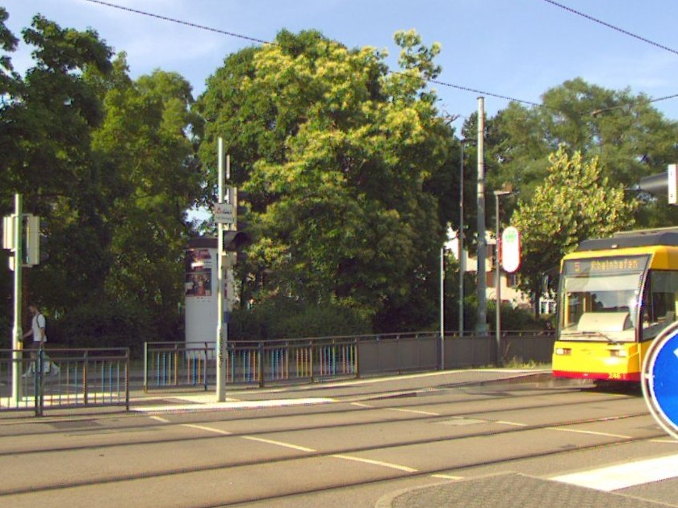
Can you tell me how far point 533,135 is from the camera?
4628 cm

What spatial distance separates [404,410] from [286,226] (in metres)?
22.8

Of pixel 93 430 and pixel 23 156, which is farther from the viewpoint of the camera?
pixel 23 156

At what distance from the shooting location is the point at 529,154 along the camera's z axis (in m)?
44.2

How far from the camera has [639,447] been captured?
898cm

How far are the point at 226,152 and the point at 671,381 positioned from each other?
3673 centimetres

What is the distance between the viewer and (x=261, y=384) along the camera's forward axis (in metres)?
15.6

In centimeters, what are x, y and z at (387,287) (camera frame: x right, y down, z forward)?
(174, 127, 3128)

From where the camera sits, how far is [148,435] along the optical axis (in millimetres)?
9124

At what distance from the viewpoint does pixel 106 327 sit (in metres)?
24.3

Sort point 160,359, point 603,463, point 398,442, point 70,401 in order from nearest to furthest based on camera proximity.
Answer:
point 603,463 < point 398,442 < point 70,401 < point 160,359

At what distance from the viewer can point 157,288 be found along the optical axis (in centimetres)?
3455

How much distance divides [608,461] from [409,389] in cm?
785

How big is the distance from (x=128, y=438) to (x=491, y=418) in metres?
5.21

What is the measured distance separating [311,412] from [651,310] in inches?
369

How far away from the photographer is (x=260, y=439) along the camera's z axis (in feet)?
29.8

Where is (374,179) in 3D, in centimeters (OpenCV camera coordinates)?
(130, -287, 3284)

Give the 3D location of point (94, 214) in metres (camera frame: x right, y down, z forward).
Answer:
(-8.09, -1.28, 25.57)

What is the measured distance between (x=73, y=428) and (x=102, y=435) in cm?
58

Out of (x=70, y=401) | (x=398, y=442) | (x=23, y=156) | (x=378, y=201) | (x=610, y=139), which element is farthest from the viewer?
(x=610, y=139)

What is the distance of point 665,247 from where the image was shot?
57.5 feet

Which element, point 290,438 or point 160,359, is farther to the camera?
point 160,359

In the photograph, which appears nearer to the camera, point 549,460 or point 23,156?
point 549,460
